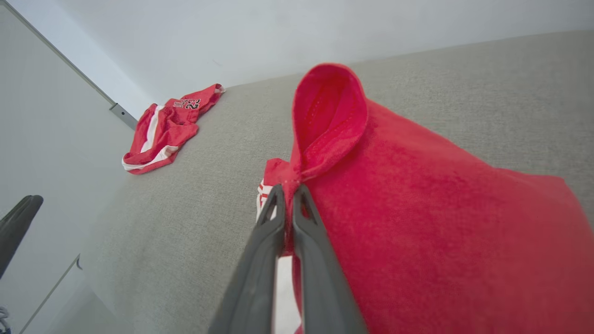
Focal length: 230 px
<question>distance camera the surface at [480, 34]</question>
<answer>Somewhere near 39.0 cm.</answer>
<question>Depth estimate for the surface at [75, 110], please.</question>
<answer>85.4 cm or so.</answer>
<question>camera to the surface at [166, 266] distance pls</question>
<answer>About 27.7 cm.</answer>
<question>Which of the surface at [443, 105] and the surface at [48, 28] is at the front, depth-wise?</question>
<answer>Closer: the surface at [443, 105]</answer>
<question>Distance from camera to the surface at [163, 284]: does it exceed 20 cm? Answer yes or no.</question>
<answer>yes</answer>
